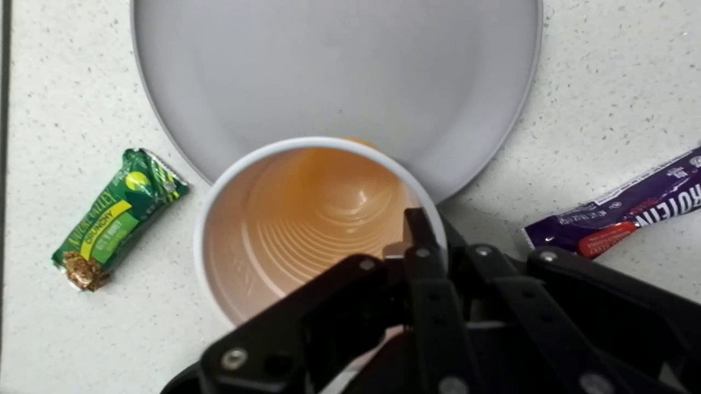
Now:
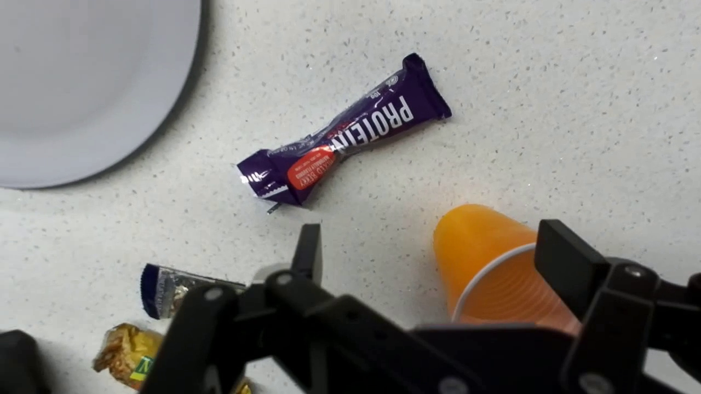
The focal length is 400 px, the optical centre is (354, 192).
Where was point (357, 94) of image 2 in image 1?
[646, 167]
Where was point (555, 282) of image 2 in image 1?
on the gripper
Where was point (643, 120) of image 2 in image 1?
out of view
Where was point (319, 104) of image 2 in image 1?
[605, 173]
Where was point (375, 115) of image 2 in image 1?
[682, 195]
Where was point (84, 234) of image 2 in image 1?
hidden
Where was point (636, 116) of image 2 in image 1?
out of view
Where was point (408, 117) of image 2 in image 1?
out of view
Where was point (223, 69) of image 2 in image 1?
[520, 136]
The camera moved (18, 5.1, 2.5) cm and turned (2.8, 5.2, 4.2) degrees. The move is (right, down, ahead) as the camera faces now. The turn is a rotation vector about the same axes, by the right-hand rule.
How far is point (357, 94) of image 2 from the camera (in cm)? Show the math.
In image 1: (646, 167)
Lens distortion: small
Corrected for the turn = (646, 167) rotated by (-2.8, -5.2, -4.2) degrees = (591, 169)
Shift in x = 591 - 357 = 234 px
Pixels from centre = 591 - 354 = 237 px
Depth = (focal length · move right - pixels from centre · move ahead) / shift = (400 · 18 - 237 · 2.5) / 234 = (7200 - 592.5) / 234 = 6607.5 / 234 = 28.2 cm
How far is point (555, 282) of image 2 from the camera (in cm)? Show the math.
In image 1: it moves with the camera, so can't triangulate
Estimated depth ≈ 14.5 cm
